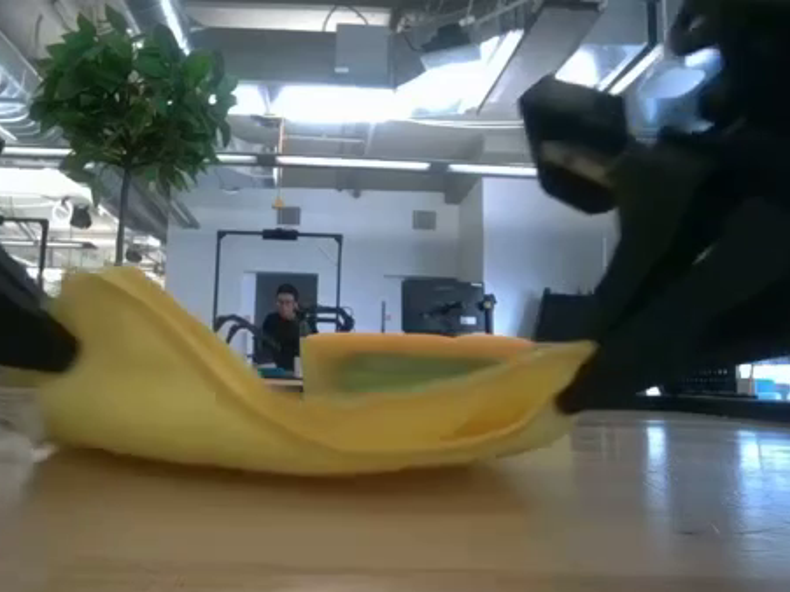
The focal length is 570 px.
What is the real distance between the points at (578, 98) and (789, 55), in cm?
6.6
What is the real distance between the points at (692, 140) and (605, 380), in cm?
8.0
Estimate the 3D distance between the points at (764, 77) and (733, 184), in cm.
3.2
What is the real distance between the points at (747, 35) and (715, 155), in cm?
3.7
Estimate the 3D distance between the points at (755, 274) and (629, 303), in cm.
3.3
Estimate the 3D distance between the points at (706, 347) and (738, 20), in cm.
9.1
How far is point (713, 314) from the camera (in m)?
0.16
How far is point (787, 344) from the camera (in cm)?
17.4
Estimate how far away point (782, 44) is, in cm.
14.0
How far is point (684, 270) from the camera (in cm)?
18.9
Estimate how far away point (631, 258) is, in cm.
17.7
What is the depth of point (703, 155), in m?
0.18
